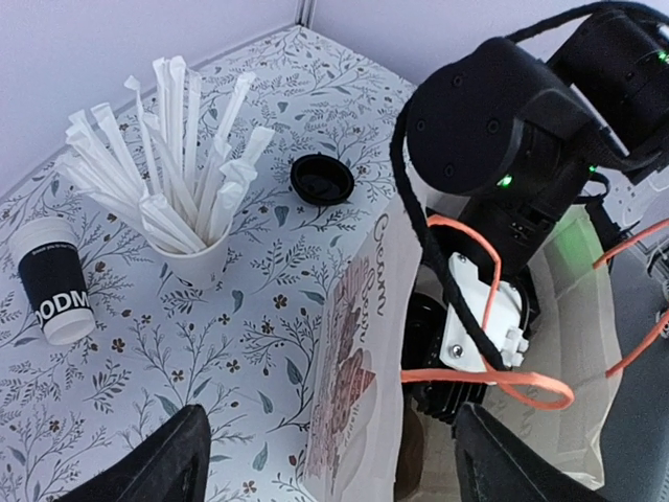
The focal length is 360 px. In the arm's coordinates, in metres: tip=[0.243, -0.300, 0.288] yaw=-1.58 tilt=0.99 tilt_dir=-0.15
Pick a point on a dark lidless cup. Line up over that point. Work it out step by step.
Dark lidless cup: pixel (52, 298)
Where the gripper would land: (276, 430)
Gap right in the picture ≈ -0.246 m
Gap up in the picture ≈ 0.094 m
Picture right, in the arm's axes = (cos(yaw), sin(yaw)) = (cos(-1.58), sin(-1.58)) = (-0.009, -1.000)
Picture up, in the arm's axes = (-sin(yaw), cos(yaw)) = (1.000, -0.009)
Move = gap right · picture right + gap up · picture up = -0.246 · (-0.009, -1.000) + 0.094 · (1.000, -0.009) = (0.096, 0.245) m
Target = tip + move = (0.243, -0.300) + (0.096, 0.245) = (0.339, -0.055) m
Length of the move = √(0.096² + 0.245²) = 0.263 m
Lined up before moving (within 0.02 m)? 0.263 ≥ 0.02, so no
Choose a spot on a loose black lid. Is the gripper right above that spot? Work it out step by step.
Loose black lid: pixel (322, 181)
Where the gripper would land: (276, 430)
Gap right in the picture ≈ 0.043 m
Gap up in the picture ≈ 0.330 m
Picture right, in the arm's axes = (cos(yaw), sin(yaw)) = (cos(-1.58), sin(-1.58)) = (-0.009, -1.000)
Picture up, in the arm's axes = (-sin(yaw), cos(yaw)) = (1.000, -0.009)
Move = gap right · picture right + gap up · picture up = 0.043 · (-0.009, -1.000) + 0.330 · (1.000, -0.009) = (0.330, -0.046) m
Target = tip + move = (0.243, -0.300) + (0.330, -0.046) = (0.573, -0.346) m
Length of the move = √(0.330² + (-0.046)²) = 0.333 m
Lined up (within 0.02 m)? 0.333 ≥ 0.02, so no
